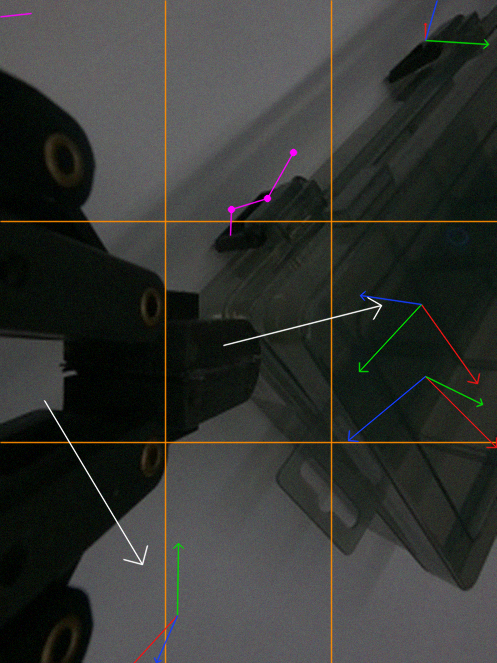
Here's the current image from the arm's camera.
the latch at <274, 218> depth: 12.3 cm
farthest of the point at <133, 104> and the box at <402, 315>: The box at <402, 315>
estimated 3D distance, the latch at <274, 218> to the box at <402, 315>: 10.4 cm
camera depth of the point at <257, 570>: 16.4 cm
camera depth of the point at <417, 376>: 21.0 cm
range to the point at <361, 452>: 12.4 cm
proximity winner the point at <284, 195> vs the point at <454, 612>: The point at <284, 195>
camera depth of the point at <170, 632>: 14.5 cm
